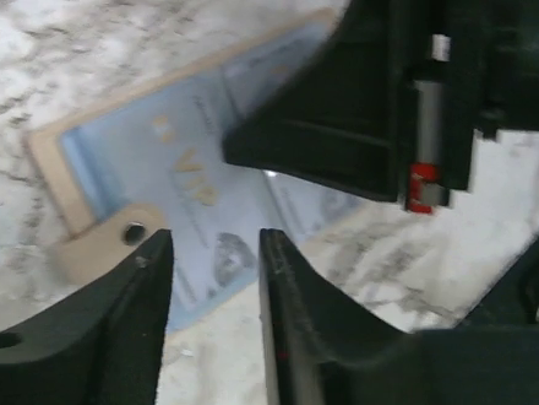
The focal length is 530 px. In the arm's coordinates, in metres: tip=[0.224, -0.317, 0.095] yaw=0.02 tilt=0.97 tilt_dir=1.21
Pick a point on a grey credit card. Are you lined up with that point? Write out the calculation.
Grey credit card: at (143, 151)
Going straight down, the gripper lands at: (126, 217)
Error right in the picture ≈ 0.008 m
Error up in the picture ≈ 0.028 m
Picture right, in the arm's axes = (cos(yaw), sin(yaw)) = (cos(0.02), sin(0.02)) = (1.000, 0.020)
Picture up, in the arm's axes = (-sin(yaw), cos(yaw)) = (-0.020, 1.000)
Move = error right · picture right + error up · picture up = 0.008 · (1.000, 0.020) + 0.028 · (-0.020, 1.000) = (0.007, 0.028) m
Goal = tip + move = (0.224, -0.317) + (0.007, 0.028) = (0.231, -0.289) m
Distance to move = √(0.007² + 0.028²) = 0.029 m
Lined up (within 0.02 m)? 0.029 ≥ 0.02, so no
